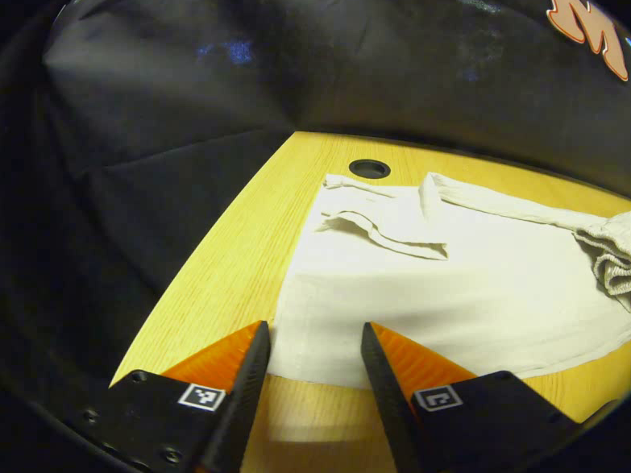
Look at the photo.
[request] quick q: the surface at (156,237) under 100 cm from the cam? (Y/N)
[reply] Y
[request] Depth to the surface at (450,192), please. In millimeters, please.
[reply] The surface at (450,192) sits about 257 mm away.
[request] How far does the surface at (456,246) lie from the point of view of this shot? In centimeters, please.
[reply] The depth is 21.4 cm.
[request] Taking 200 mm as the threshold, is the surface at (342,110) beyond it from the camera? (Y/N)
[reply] Y
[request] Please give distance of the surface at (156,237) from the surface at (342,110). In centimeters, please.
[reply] Around 44.0 cm.
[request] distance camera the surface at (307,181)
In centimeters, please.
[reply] Close to 30.4 cm.
